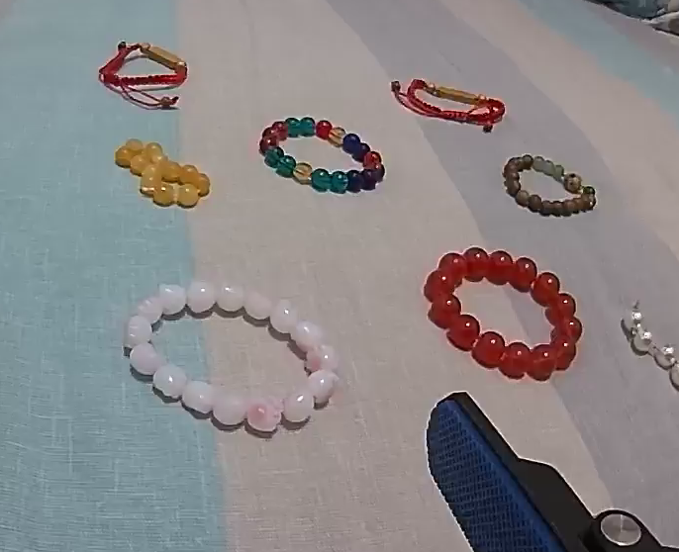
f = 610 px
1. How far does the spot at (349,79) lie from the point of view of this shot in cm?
40.6 cm.
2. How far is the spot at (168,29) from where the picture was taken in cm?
43.1 cm.
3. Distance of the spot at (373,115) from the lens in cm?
37.5 cm.
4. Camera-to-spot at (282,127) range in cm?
32.9 cm.
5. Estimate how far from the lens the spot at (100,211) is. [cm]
26.2 cm.
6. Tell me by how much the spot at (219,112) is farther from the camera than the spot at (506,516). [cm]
25.2 cm.
